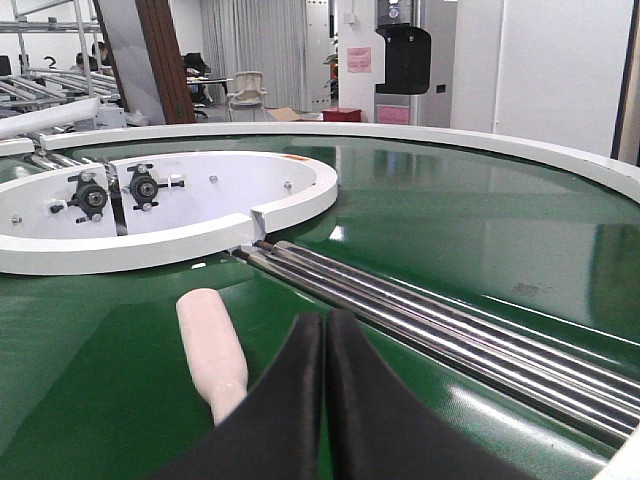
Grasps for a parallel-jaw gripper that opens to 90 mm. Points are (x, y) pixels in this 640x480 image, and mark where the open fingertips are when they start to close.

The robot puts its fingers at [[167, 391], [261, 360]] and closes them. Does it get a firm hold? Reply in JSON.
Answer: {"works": true}

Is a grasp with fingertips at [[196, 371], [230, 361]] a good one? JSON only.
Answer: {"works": false, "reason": "too_narrow"}

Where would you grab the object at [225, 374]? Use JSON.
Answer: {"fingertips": [[173, 381], [254, 361]]}

